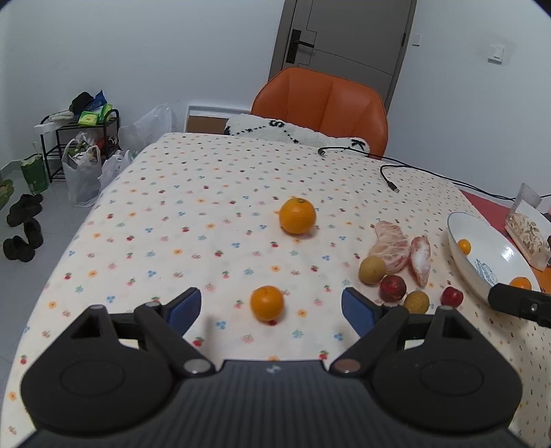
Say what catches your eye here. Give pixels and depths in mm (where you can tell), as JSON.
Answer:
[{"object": "larger orange", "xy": [297, 215], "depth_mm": 255}, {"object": "shelf", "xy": [86, 125], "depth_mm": 1207}, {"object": "orange chair", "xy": [320, 103], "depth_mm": 835}, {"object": "small orange", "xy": [267, 303], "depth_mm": 175}, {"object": "snack bag", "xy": [529, 238]}]

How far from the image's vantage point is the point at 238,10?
1.12 metres

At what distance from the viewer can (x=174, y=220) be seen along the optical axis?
25.2 centimetres

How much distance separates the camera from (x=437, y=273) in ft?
0.86

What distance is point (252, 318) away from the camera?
0.18 m

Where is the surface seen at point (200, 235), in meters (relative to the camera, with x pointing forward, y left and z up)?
(0.241, 0.070, -0.005)

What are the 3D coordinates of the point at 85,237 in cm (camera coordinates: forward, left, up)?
(20.5, 18.6, -0.7)

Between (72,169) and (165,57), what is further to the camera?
(165,57)

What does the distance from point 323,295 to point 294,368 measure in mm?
158

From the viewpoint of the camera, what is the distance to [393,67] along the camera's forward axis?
1389mm

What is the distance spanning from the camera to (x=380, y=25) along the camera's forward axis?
119.5cm

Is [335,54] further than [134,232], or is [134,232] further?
[335,54]

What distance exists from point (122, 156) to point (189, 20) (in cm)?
94.2

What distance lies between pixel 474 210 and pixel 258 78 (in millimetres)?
1447

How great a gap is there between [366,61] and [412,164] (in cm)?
76.8

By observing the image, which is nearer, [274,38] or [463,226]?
[463,226]

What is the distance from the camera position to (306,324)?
0.613 feet

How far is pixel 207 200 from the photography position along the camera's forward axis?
0.952 ft
